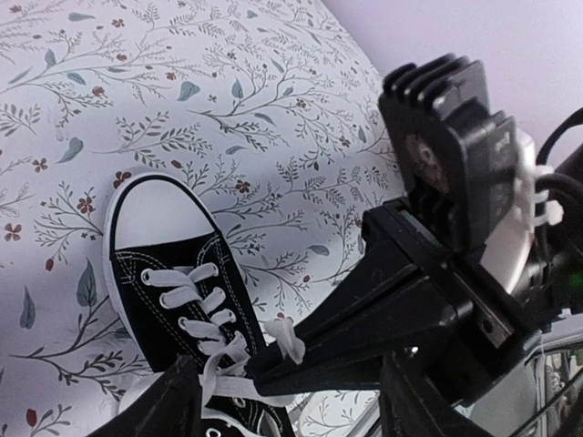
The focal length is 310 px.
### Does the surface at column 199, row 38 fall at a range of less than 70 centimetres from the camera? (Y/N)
Y

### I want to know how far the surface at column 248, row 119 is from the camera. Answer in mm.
312 millimetres

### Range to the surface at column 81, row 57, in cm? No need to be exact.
22 centimetres

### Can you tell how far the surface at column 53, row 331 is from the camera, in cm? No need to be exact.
15 centimetres

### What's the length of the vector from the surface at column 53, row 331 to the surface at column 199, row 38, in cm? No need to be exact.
34 centimetres

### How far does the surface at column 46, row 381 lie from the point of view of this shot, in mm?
130 millimetres

